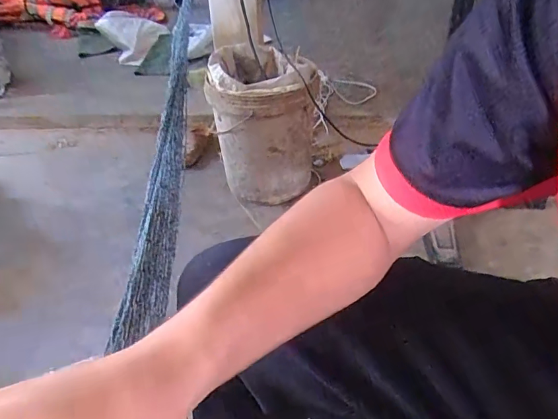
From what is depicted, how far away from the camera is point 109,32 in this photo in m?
2.20

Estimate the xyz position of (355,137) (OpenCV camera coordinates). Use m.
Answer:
(0.289, -0.273, 1.678)

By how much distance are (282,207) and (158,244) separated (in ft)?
2.12

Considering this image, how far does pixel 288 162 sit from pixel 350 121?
1.661 feet

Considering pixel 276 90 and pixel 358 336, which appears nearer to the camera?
pixel 358 336

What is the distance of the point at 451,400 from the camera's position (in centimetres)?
35.8

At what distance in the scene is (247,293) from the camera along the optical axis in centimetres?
24.5

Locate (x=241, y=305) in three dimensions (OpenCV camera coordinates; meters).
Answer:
(-0.020, 0.052, 0.238)

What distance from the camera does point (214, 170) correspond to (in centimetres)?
147.4

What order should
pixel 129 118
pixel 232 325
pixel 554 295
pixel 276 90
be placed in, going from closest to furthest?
pixel 232 325 < pixel 554 295 < pixel 276 90 < pixel 129 118

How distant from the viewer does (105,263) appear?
1.23m

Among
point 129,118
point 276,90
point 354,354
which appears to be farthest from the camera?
point 129,118

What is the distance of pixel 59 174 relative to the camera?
1.59 meters

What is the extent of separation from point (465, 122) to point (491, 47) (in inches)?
1.73

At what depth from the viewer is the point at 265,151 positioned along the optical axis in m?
1.19

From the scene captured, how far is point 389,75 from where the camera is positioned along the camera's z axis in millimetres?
1913

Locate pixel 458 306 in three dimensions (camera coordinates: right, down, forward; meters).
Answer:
(0.166, 0.090, 0.412)

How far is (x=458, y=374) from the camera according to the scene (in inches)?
14.75

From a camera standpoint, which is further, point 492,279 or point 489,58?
point 492,279

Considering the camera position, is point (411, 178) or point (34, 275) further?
point (34, 275)

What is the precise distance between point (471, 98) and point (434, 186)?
60 mm

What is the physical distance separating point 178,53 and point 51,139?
3.941ft

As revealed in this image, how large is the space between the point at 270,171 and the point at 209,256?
83.0 centimetres
